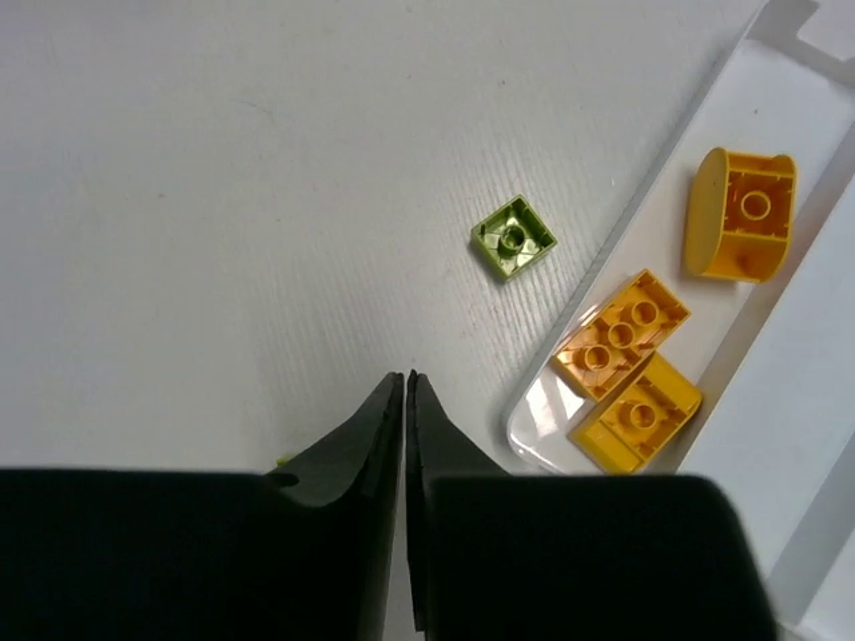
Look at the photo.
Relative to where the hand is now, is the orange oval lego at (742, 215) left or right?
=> right
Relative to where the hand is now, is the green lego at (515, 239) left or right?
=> right
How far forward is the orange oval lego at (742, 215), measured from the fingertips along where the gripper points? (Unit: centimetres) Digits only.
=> 11.1
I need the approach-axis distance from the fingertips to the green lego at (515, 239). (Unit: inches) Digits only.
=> 5.1
